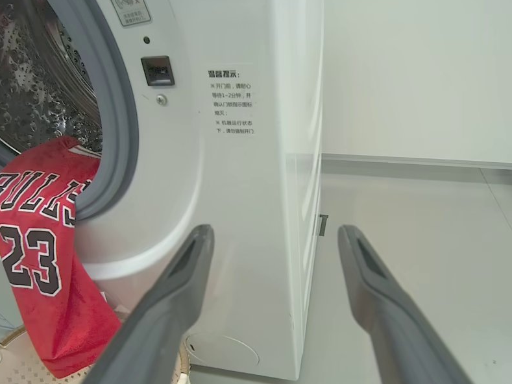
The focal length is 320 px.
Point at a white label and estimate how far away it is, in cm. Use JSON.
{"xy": [233, 84], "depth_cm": 21.7}
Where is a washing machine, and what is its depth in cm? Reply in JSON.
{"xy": [152, 63], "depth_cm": 23.6}
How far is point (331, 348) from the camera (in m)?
0.55
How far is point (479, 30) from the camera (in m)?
0.64
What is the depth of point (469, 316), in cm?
56.8
